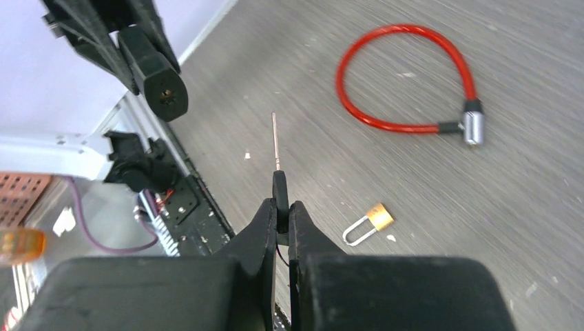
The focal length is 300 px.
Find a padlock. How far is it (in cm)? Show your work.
Pixel: (378, 215)
Endpoints: (344, 242), (387, 211)
Apparent size = √((387 − 344)² + (242 − 211)²) = 53 px
Real size ≈ 7.4 cm
Depth = focal length × real size / apparent size = 300 × 7.4 / 53 = 41.9 cm
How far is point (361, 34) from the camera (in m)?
0.498
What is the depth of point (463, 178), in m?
0.378
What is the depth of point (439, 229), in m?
0.376
